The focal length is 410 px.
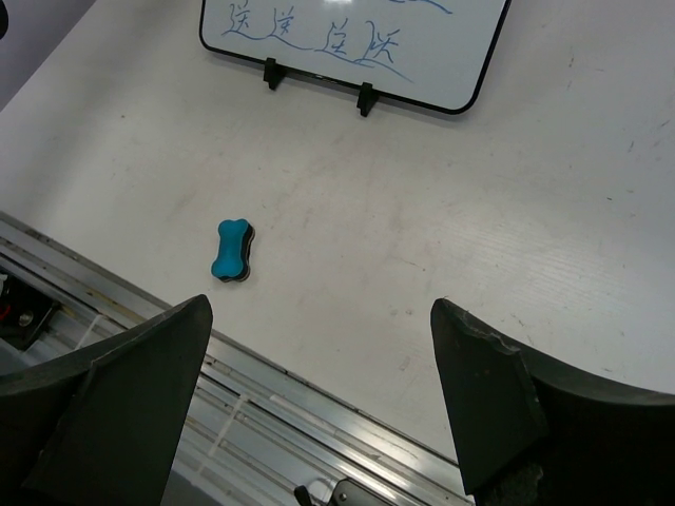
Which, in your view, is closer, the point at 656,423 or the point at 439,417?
the point at 656,423

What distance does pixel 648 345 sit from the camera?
36.3 centimetres

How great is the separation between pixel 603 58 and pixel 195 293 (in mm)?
554

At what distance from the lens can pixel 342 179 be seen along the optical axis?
498 millimetres

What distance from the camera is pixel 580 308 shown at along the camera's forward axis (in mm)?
387

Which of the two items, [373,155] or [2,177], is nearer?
[373,155]

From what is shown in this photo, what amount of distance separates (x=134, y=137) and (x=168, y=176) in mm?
105

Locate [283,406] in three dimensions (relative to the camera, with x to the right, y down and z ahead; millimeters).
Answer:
(-55, 149, 417)

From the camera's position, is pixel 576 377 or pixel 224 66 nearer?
pixel 576 377

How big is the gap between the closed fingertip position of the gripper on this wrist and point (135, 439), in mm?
72

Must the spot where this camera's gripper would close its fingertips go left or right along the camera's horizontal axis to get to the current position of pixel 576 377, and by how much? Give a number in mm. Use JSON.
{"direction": "right", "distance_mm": 52}

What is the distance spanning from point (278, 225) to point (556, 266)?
304mm

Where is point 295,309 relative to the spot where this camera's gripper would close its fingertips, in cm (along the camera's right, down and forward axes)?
(-3.9, 3.8, 30.1)

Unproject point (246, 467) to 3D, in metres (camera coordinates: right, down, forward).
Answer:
(-0.090, 0.204, 0.402)

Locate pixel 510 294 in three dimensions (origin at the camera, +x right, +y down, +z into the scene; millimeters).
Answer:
(171, 35, 405)

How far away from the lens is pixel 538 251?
1.362ft

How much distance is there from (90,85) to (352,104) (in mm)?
457

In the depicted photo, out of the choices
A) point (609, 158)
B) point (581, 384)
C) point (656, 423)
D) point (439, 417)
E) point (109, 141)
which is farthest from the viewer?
point (109, 141)

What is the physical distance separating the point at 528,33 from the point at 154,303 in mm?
575

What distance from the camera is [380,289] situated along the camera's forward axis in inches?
17.21

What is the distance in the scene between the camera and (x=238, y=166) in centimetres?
54.1

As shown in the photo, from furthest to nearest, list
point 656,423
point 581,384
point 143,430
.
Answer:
1. point 143,430
2. point 581,384
3. point 656,423

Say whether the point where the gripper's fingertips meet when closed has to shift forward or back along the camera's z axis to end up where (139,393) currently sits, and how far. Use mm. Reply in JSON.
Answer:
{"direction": "back", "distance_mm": 53}

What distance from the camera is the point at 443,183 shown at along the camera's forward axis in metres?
0.47

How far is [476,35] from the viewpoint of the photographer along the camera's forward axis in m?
0.45

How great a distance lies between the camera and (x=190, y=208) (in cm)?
53.3

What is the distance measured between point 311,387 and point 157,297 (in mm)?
220
